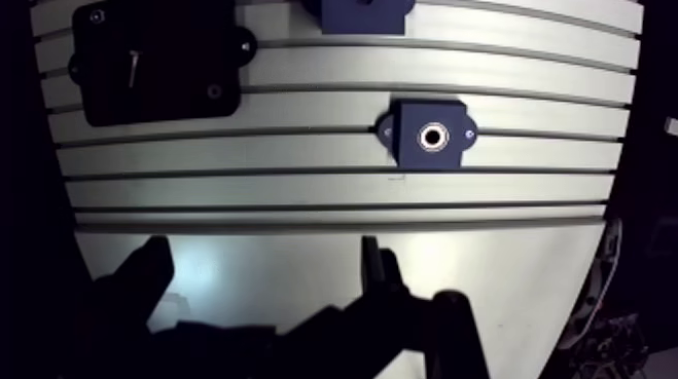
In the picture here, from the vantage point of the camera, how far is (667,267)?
184.7cm

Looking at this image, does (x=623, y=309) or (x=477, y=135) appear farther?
(x=623, y=309)

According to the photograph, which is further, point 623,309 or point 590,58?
point 623,309

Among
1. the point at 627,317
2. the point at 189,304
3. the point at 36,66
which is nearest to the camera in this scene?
the point at 36,66

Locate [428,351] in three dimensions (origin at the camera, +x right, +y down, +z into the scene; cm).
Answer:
(2.9, 5.3, 11.9)

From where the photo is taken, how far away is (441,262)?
0.52 m

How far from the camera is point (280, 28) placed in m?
0.39

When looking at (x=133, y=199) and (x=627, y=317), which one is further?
(x=627, y=317)

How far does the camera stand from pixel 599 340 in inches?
76.04

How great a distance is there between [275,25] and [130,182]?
0.27 meters

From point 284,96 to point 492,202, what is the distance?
11.69 inches

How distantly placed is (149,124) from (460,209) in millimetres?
405

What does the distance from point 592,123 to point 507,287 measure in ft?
0.89

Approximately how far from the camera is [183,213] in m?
0.49

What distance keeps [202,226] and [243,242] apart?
60mm

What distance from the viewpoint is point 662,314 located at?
2.04 meters

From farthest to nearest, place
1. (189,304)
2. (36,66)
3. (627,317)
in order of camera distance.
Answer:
(627,317) → (189,304) → (36,66)

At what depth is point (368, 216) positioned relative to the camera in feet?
1.63

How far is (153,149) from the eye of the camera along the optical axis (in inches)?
17.60

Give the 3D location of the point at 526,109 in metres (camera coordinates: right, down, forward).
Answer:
(0.228, -0.099, 0.435)

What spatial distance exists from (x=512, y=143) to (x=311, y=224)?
0.903ft

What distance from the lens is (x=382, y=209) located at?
49.5 cm

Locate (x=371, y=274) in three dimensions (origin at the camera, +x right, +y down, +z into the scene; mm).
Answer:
(11, 29, 134)
